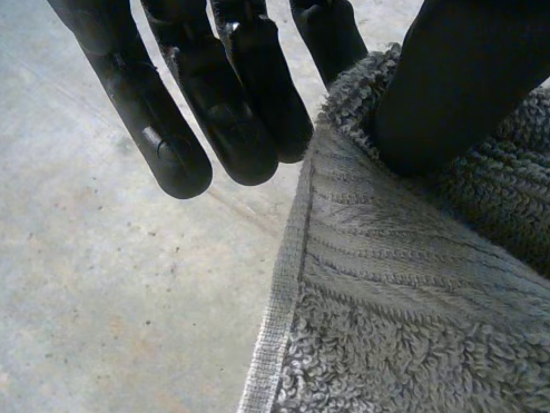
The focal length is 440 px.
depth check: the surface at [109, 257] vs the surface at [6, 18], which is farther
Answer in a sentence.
It's the surface at [6, 18].

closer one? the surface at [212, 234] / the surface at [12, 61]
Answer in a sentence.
Pretty sure it's the surface at [212, 234].

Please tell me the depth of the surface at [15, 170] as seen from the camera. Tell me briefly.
Maybe 100.2 cm.

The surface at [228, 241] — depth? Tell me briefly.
Close to 86.3 cm.

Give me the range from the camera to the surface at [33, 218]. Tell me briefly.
Roughly 94.9 cm from the viewpoint.

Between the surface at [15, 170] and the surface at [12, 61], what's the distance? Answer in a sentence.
I get 33.1 cm.

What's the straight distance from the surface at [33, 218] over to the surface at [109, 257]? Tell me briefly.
Somewhere around 20.7 cm.

